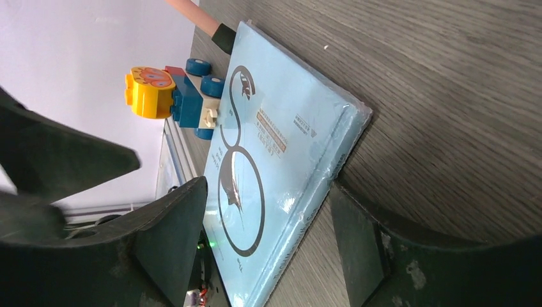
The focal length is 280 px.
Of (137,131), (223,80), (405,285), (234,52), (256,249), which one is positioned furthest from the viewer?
(137,131)

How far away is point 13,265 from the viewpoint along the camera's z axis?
0.04 m

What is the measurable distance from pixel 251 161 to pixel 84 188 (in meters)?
0.11

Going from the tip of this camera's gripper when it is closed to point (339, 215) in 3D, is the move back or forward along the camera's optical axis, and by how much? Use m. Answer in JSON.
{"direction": "back", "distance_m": 0.020}

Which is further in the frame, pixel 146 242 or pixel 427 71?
pixel 427 71

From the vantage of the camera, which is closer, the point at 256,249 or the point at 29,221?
the point at 29,221

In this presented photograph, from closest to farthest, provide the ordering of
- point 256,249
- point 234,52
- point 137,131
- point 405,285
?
point 405,285
point 256,249
point 234,52
point 137,131

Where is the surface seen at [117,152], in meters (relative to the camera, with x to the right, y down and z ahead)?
(-0.101, -0.001, 0.178)

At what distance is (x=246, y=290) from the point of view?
222 mm

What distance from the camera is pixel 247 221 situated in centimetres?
21.9

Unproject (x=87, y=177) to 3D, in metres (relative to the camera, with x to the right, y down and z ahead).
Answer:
(-0.120, 0.015, 0.178)

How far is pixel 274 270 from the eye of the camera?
0.19 meters

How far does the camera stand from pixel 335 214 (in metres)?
0.14

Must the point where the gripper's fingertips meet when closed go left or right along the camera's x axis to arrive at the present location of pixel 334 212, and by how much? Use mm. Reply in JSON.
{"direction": "right", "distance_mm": 34}

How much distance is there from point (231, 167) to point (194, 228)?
0.12 m

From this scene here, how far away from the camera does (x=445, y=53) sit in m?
0.10

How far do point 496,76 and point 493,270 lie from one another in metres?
0.07

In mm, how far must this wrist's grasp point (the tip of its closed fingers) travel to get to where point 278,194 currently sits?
33

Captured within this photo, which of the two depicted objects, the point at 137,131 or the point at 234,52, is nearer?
the point at 234,52

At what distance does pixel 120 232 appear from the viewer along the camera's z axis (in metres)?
0.07

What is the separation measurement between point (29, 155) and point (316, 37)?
0.19 metres

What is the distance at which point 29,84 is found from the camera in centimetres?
41.3

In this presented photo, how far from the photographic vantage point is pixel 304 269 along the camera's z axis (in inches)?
7.00

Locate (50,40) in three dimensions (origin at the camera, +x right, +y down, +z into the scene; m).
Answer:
(-0.317, -0.162, 0.390)

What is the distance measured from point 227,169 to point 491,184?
0.19m

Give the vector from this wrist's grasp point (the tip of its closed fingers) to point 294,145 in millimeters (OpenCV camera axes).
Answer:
(16, -22, 17)

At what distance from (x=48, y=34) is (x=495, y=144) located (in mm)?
515
